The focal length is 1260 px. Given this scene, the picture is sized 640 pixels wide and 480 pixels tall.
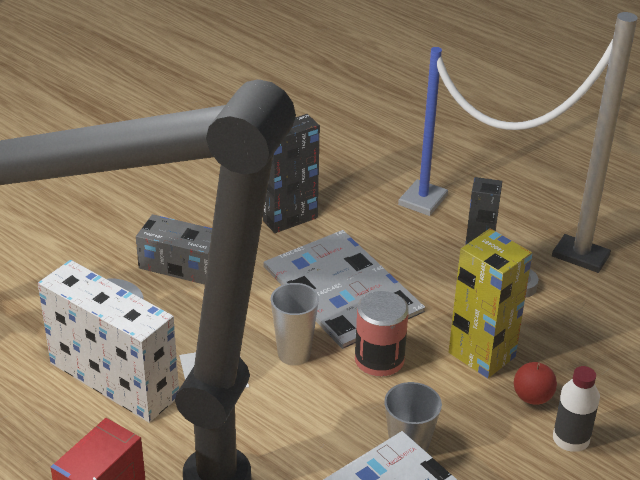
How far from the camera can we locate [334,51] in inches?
101.49

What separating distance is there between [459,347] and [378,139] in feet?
1.926

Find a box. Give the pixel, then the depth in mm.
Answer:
[489,302], 1774 mm

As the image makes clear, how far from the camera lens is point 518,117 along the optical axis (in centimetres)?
240.1

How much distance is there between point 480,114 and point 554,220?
257 mm

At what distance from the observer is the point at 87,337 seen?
5.760ft

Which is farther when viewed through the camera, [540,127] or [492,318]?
[540,127]

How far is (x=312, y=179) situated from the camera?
2.086m

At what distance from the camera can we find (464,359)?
1.874 m

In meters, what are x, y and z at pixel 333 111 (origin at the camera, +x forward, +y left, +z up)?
(2.404, -0.026, 0.245)

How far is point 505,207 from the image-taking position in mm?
2180

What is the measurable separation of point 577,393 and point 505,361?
0.195 metres

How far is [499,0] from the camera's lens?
108.73 inches

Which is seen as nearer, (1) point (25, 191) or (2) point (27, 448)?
(2) point (27, 448)

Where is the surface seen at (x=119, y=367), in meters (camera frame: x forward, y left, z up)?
(1.744, 0.278, -0.177)

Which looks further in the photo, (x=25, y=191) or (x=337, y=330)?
(x=25, y=191)

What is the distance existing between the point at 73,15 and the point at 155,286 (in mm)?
907

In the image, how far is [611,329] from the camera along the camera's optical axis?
76.51 inches
